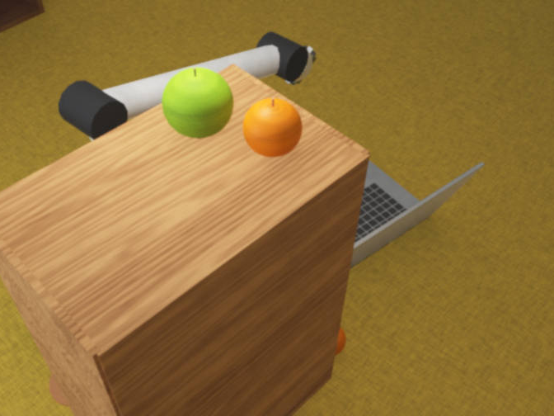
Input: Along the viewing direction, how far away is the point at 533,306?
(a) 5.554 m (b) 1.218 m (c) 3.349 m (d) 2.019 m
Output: b
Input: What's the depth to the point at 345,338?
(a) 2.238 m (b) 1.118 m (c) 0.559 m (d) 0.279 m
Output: b
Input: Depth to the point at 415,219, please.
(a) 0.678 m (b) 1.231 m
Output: b
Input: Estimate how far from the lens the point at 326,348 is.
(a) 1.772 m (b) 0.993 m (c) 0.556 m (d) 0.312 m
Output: b
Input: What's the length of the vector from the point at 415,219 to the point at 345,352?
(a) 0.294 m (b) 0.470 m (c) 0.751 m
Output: a
